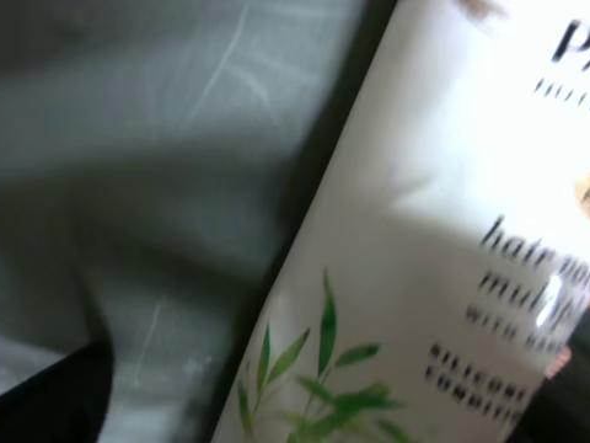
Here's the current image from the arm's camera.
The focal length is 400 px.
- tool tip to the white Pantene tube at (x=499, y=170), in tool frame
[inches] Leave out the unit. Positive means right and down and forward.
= [1.3, -2.1, -0.6]
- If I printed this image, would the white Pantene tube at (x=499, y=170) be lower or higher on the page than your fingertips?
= higher
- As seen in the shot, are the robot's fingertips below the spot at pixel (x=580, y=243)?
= yes
